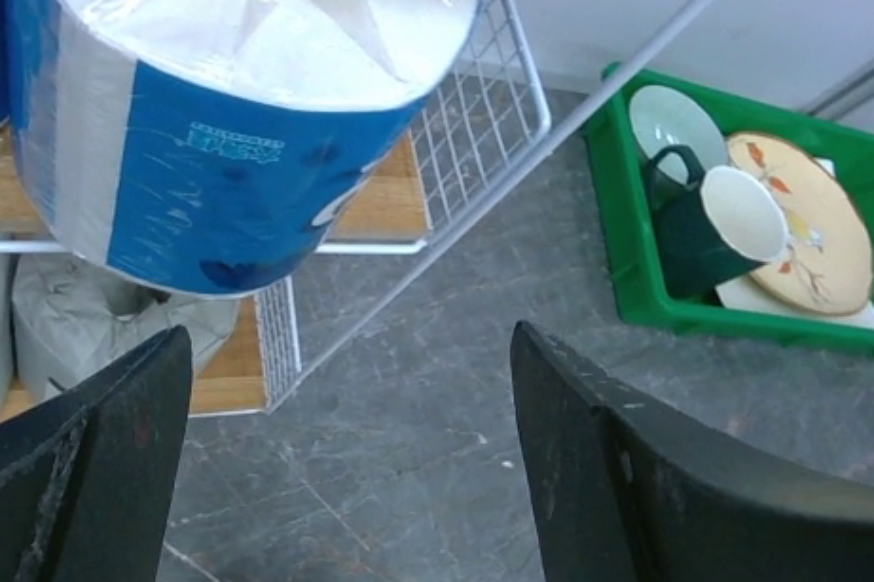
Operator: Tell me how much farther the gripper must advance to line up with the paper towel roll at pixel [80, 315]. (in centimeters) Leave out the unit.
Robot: 11.2
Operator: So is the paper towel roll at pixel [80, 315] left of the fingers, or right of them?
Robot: left
